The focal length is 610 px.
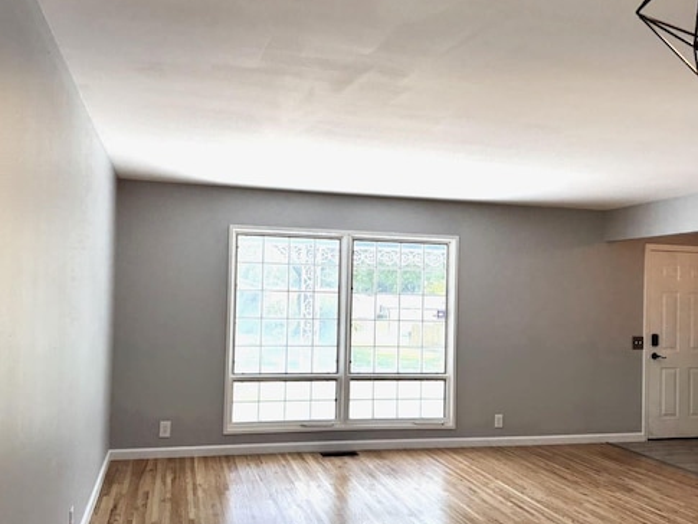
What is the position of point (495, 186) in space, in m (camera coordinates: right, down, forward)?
(1.23, -0.63, 5.20)

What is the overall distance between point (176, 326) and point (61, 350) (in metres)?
2.65

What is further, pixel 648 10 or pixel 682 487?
pixel 682 487

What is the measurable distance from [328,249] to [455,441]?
7.31 ft

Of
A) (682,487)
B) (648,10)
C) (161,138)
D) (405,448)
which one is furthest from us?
(405,448)

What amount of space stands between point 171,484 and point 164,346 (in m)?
1.27

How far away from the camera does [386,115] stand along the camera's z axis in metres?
3.24

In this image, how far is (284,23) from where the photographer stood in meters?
2.17

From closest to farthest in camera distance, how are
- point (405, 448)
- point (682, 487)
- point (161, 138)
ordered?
point (161, 138), point (682, 487), point (405, 448)

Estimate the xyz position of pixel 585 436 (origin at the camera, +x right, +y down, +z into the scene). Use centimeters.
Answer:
(242, 179, 624)

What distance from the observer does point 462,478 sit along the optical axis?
482cm

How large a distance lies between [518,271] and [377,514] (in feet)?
10.3

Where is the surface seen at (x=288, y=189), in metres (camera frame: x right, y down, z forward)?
(-0.55, -0.65, 5.52)

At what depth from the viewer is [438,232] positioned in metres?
6.00

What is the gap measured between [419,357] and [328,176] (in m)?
2.13

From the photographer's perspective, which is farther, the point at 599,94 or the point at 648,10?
the point at 599,94

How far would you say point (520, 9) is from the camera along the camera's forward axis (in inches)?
79.9

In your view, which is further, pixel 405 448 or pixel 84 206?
pixel 405 448

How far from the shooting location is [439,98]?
294cm

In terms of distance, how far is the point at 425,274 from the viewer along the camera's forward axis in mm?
6021

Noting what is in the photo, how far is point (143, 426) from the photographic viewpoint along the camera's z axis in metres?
5.10

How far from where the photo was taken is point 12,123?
1741 mm

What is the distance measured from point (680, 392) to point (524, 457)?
218 centimetres
